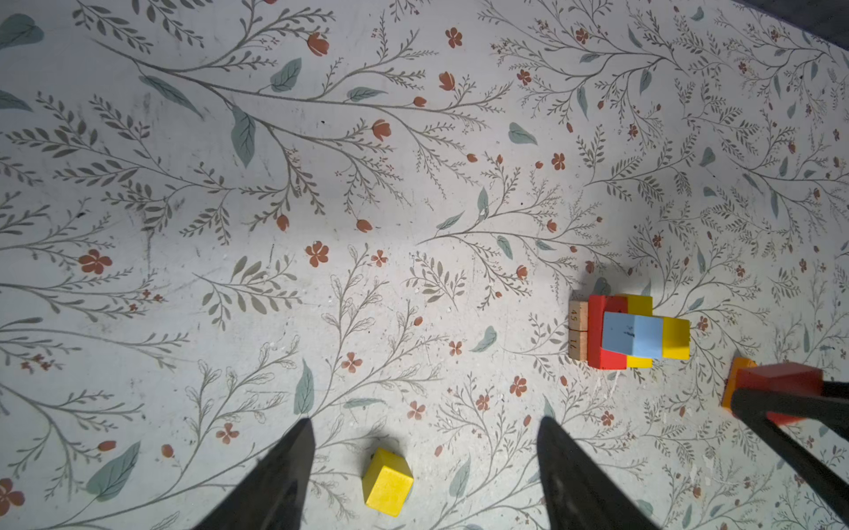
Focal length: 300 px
Distance and direction, both horizontal and vertical, from the gripper's aim to the yellow cube at (387,481)?

24 mm left, then 123 mm down

Say whether the yellow brick at (676,326) is left of the gripper.

no

How far away along the pointing direction is the light-blue cube at (632,334) from the gripper fingertips?

119 mm

Measured only along the gripper's pointing direction, how far away from the fingertips is the yellow cube at (387,481)?

57 mm

